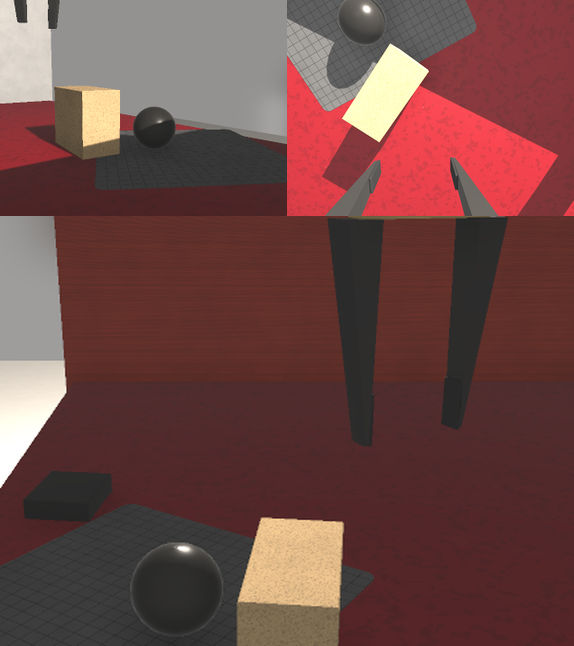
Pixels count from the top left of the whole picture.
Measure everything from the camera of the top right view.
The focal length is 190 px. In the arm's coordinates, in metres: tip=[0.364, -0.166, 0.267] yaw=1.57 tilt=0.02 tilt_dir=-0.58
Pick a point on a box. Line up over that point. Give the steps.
Box: pixel (385, 92)
Going straight down, the gripper lands at: (420, 113)
Offset right in the picture ≈ -0.041 m
Offset up in the picture ≈ 0.052 m
Picture right, in the arm's axes = (cos(yaw), sin(yaw)) = (cos(1.57), sin(1.57)) = (0.001, 1.000)
Picture up, in the arm's axes = (-sin(yaw), cos(yaw)) = (-1.000, 0.001)
Move = offset right × picture right + offset up × picture up = -0.041 × (0.001, 1.000) + 0.052 × (-1.000, 0.001) = (-0.052, -0.041) m
Target = tip + move = (0.364, -0.166) + (-0.052, -0.041) = (0.312, -0.207) m
Distance to move = √((-0.052)² + (-0.041)²) = 0.066 m
Lined up before moving (within 0.02 m)? 0.066 ≥ 0.02, so no
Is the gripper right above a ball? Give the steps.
Ball: pixel (362, 21)
Going straight down, the gripper lands at: (420, 113)
Offset right in the picture ≈ -0.070 m
Offset up in the picture ≈ 0.143 m
Picture right, in the arm's axes = (cos(yaw), sin(yaw)) = (cos(1.57), sin(1.57)) = (0.001, 1.000)
Picture up, in the arm's axes = (-sin(yaw), cos(yaw)) = (-1.000, 0.001)
Move = offset right × picture right + offset up × picture up = -0.070 × (0.001, 1.000) + 0.143 × (-1.000, 0.001) = (-0.143, -0.070) m
Target = tip + move = (0.364, -0.166) + (-0.143, -0.070) = (0.221, -0.236) m
Distance to move = √((-0.143)² + (-0.070)²) = 0.159 m
Lined up (within 0.02 m)? 0.159 ≥ 0.02, so no
